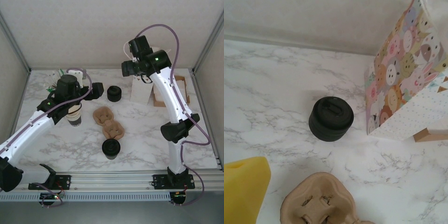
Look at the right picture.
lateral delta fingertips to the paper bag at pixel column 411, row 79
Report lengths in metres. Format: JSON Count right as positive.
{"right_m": 0.09}
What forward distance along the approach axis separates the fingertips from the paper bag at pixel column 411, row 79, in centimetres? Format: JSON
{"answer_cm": 25}
